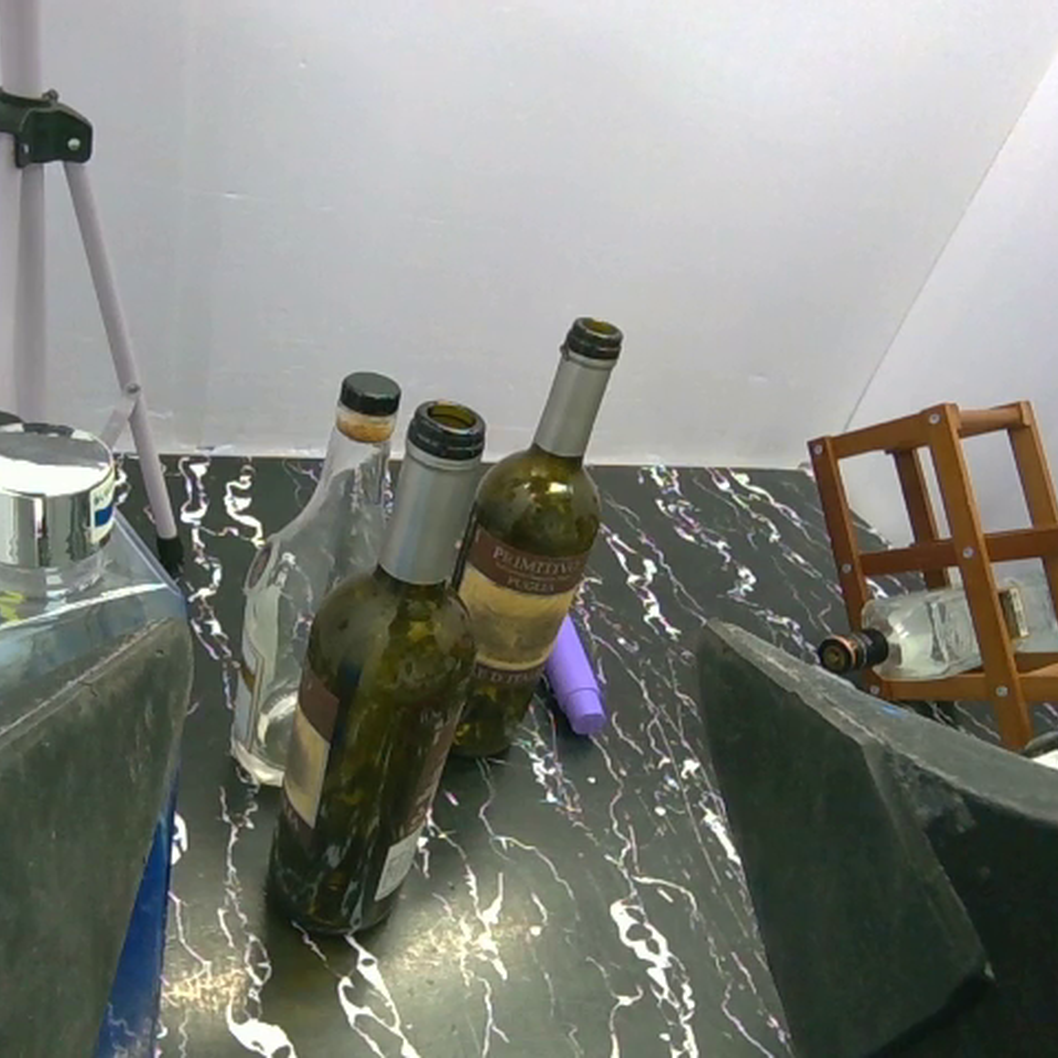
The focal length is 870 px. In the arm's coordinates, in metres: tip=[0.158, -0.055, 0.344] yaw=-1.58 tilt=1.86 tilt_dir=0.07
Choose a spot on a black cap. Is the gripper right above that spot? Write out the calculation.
Black cap: at (448, 430)
Spot straight below the gripper: below the picture
Offset right in the picture ≈ 0.008 m
Offset up in the picture ≈ 0.167 m
Picture right, in the arm's axes = (cos(yaw), sin(yaw)) = (cos(-1.58), sin(-1.58)) = (-0.009, -1.000)
Picture up, in the arm's axes = (-sin(yaw), cos(yaw)) = (1.000, -0.009)
Move = offset right × picture right + offset up × picture up = 0.008 × (-0.009, -1.000) + 0.167 × (1.000, -0.009) = (0.167, -0.010) m
Goal = tip + move = (0.158, -0.055) + (0.167, -0.010) = (0.325, -0.065) m
Length of the move = √(0.167² + (-0.010)²) = 0.167 m
Lined up (within 0.02 m)? 0.167 ≥ 0.02, so no
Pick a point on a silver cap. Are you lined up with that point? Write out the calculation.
Silver cap: at (40, 483)
Spot straight below the gripper: below the picture
Offset right in the picture ≈ -0.093 m
Offset up in the picture ≈ 0.060 m
Picture right, in the arm's axes = (cos(yaw), sin(yaw)) = (cos(-1.58), sin(-1.58)) = (-0.009, -1.000)
Picture up, in the arm's axes = (-sin(yaw), cos(yaw)) = (1.000, -0.009)
Move = offset right × picture right + offset up × picture up = -0.093 × (-0.009, -1.000) + 0.060 × (1.000, -0.009) = (0.061, 0.092) m
Goal = tip + move = (0.158, -0.055) + (0.061, 0.092) = (0.219, 0.037) m
Length of the move = √(0.061² + 0.092²) = 0.110 m
Lined up (within 0.02 m)? 0.110 ≥ 0.02, so no
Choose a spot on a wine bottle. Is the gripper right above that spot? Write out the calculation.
Wine bottle: at (389, 666)
Spot straight below the gripper: below the picture
Offset right in the picture ≈ 0.010 m
Offset up in the picture ≈ 0.152 m
Picture right, in the arm's axes = (cos(yaw), sin(yaw)) = (cos(-1.58), sin(-1.58)) = (-0.009, -1.000)
Picture up, in the arm's axes = (-sin(yaw), cos(yaw)) = (1.000, -0.009)
Move = offset right × picture right + offset up × picture up = 0.010 × (-0.009, -1.000) + 0.152 × (1.000, -0.009) = (0.152, -0.011) m
Goal = tip + move = (0.158, -0.055) + (0.152, -0.011) = (0.310, -0.066) m
Length of the move = √(0.152² + (-0.011)²) = 0.152 m
Lined up (within 0.02 m)? 0.152 ≥ 0.02, so no
